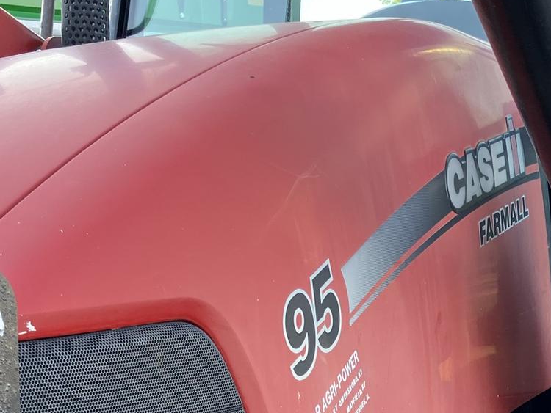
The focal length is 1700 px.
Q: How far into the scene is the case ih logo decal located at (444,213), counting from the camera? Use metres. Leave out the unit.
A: 2.52
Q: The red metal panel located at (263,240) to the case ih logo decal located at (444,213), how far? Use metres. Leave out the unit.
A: 0.46
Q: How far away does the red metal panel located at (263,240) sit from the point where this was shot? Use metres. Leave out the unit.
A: 2.15
